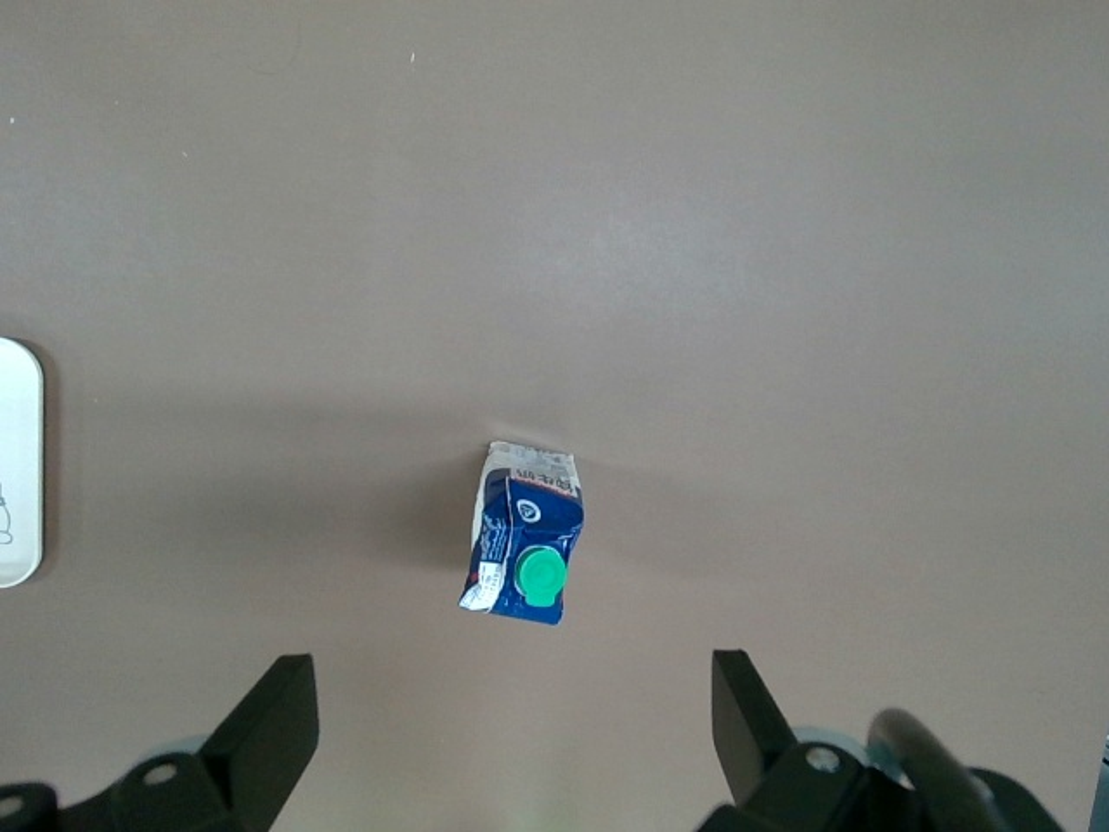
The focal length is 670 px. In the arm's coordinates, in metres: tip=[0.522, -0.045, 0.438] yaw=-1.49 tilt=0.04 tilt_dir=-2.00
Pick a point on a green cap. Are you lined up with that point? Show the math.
Green cap: at (541, 567)
Going straight down, the gripper lands at: (522, 418)
Gap right in the image ≈ 0.012 m
Gap up in the image ≈ -0.066 m
Image right, in the arm's axes = (cos(yaw), sin(yaw)) = (cos(-1.49), sin(-1.49)) = (0.081, -0.997)
Image up, in the arm's axes = (-sin(yaw), cos(yaw)) = (0.997, 0.081)
Move = gap right × image right + gap up × image up = 0.012 × (0.081, -0.997) + (-0.066) × (0.997, 0.081) = (-0.065, -0.017) m
Goal = tip + move = (0.522, -0.045) + (-0.065, -0.017) = (0.457, -0.062) m
Length of the move = √((-0.065)² + (-0.017)²) = 0.067 m
Lined up (within 0.02 m)? 0.067 ≥ 0.02, so no
